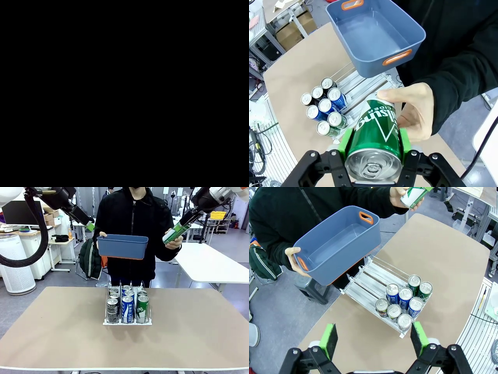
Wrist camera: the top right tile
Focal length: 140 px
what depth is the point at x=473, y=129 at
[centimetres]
around 140.2 centimetres
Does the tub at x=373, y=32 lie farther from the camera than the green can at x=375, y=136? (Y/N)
Y
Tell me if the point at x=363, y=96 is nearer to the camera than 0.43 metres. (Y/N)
N
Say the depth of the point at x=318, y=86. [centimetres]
around 53.4 centimetres
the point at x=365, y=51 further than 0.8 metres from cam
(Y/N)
N
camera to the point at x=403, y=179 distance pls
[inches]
around 3.1 inches
